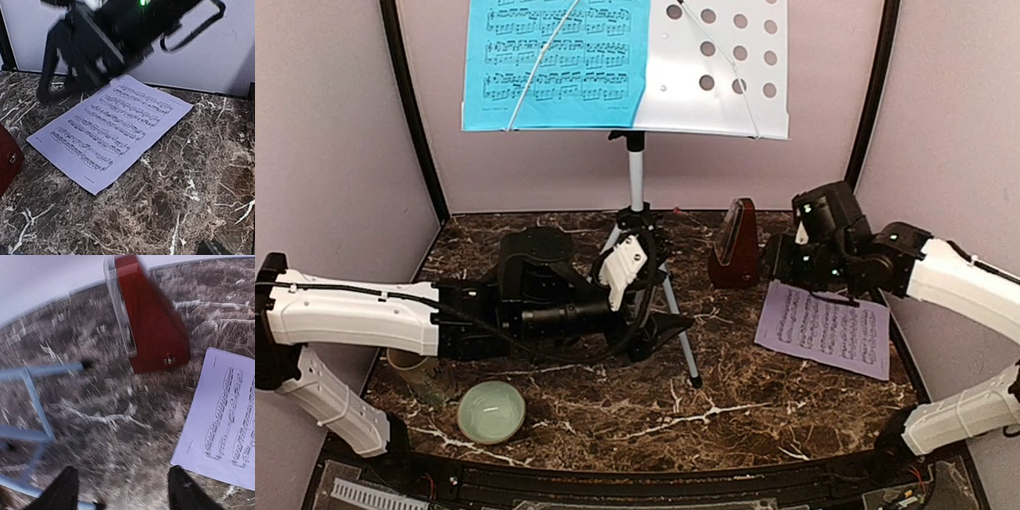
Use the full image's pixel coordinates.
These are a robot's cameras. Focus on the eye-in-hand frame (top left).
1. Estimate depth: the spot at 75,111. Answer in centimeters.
59.0 centimeters.
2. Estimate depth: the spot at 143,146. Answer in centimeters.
49.9 centimeters.
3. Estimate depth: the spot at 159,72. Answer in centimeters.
70.0 centimeters.
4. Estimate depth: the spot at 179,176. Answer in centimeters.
44.5 centimeters.
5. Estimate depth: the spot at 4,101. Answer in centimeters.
64.0 centimeters.
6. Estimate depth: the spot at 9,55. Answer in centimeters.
80.0 centimeters.
